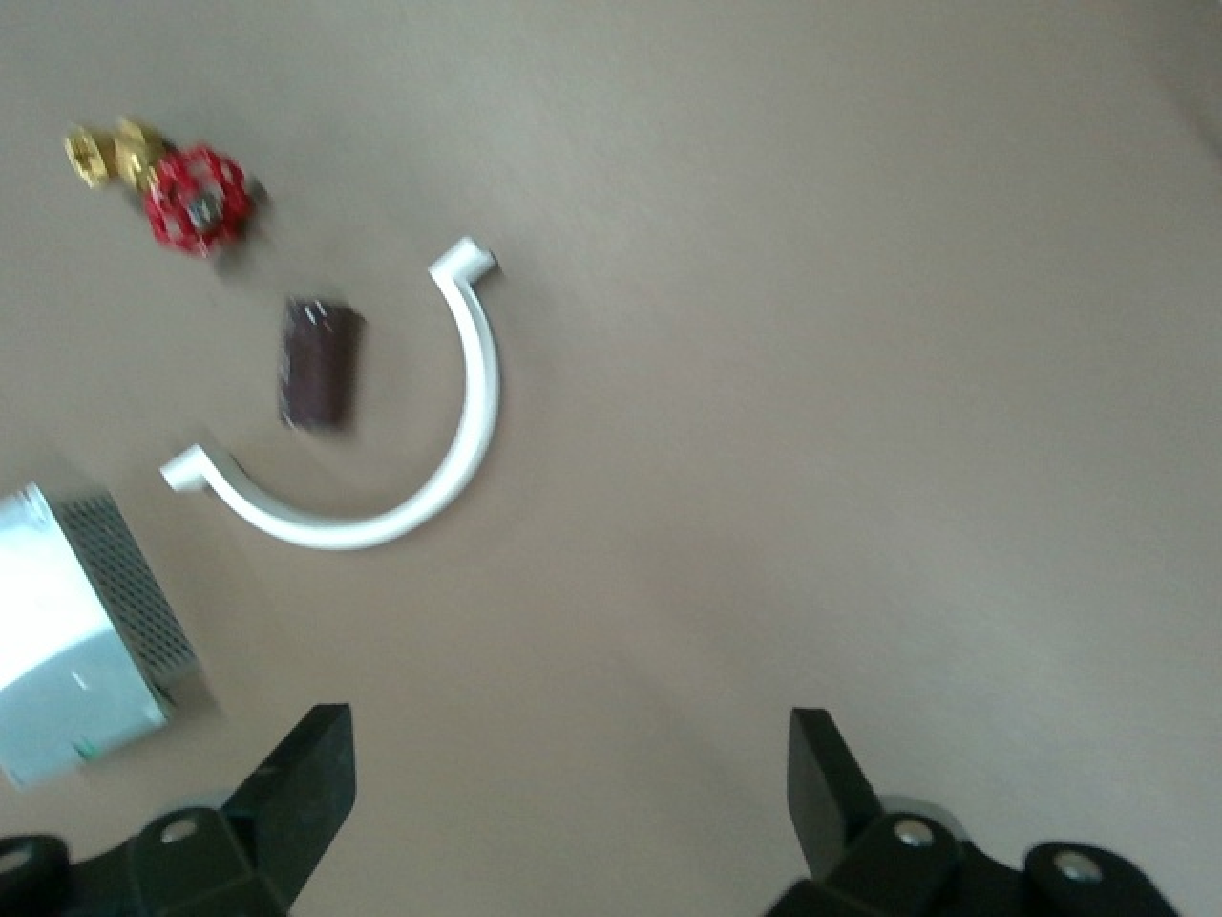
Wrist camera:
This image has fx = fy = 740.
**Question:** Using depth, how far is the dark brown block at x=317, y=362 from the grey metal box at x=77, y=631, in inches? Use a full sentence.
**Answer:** The dark brown block at x=317, y=362 and the grey metal box at x=77, y=631 sit about 7.2 inches from each other.

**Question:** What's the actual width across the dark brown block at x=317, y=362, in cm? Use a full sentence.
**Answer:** The real width of the dark brown block at x=317, y=362 is roughly 3.7 centimeters.

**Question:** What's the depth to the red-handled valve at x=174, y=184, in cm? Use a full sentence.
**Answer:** Seen from the camera, the red-handled valve at x=174, y=184 lies at a depth of 32.7 centimeters.

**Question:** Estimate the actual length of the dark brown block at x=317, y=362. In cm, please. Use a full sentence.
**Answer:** Physically, the dark brown block at x=317, y=362 is about 6.3 centimeters in length.

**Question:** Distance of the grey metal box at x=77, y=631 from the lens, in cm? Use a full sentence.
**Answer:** From the viewpoint of this photo, the grey metal box at x=77, y=631 is 36.6 centimeters away.

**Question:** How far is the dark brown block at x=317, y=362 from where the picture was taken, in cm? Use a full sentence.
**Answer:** The dark brown block at x=317, y=362 sits 35.2 centimeters from the camera.

